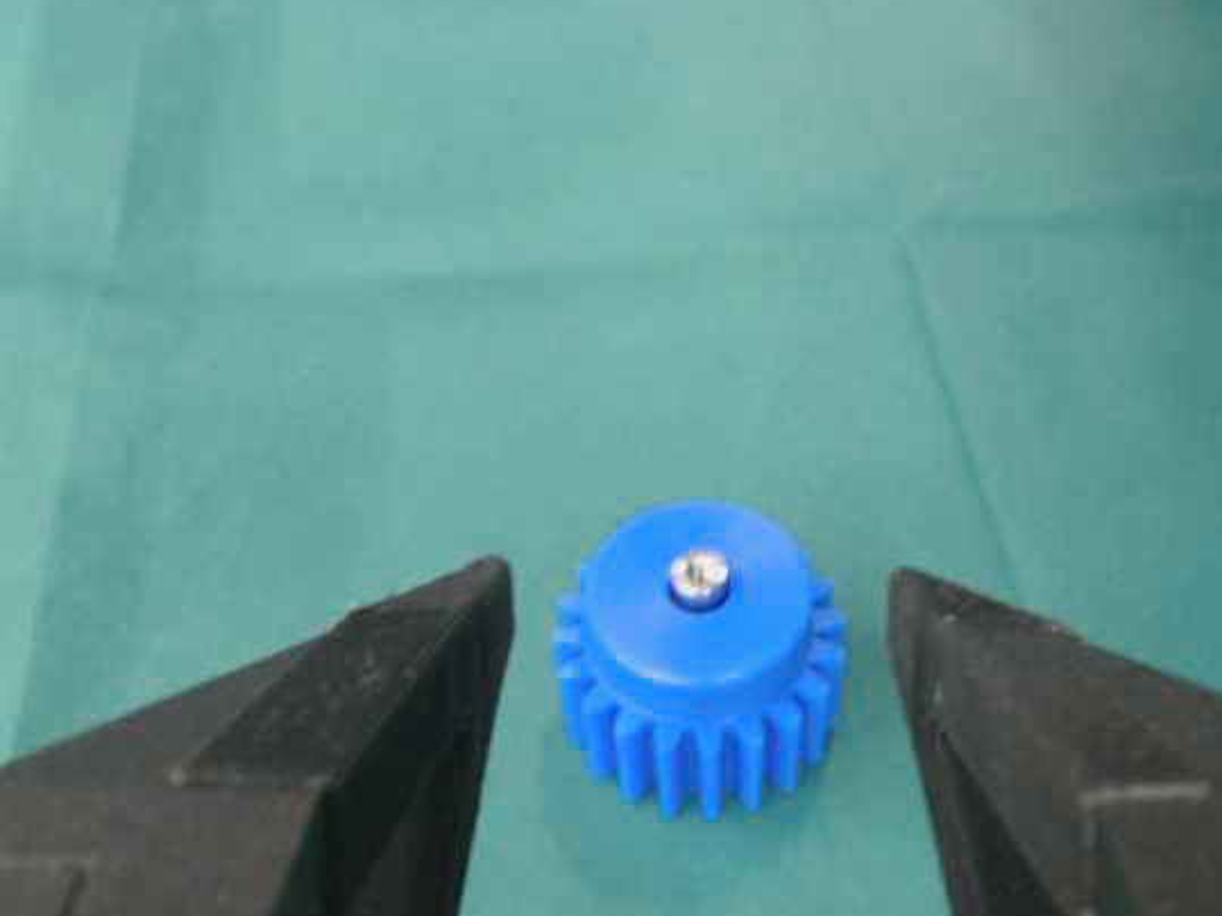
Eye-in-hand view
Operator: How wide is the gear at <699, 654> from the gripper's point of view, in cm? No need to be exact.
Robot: 6 cm
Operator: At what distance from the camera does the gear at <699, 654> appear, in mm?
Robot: 304 mm
